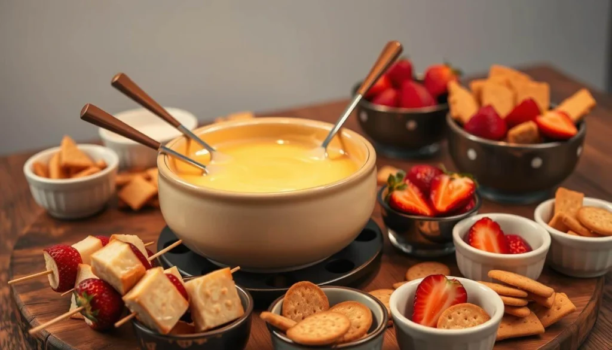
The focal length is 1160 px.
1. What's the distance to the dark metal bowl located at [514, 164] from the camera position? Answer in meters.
1.203 m
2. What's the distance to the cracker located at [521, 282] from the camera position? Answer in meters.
0.992 m
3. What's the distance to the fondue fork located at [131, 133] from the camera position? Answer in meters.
1.059 m
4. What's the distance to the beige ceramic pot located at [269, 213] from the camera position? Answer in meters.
0.983 m
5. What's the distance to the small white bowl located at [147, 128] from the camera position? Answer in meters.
1.338 m
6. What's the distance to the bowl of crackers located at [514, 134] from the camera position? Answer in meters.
1.202 m
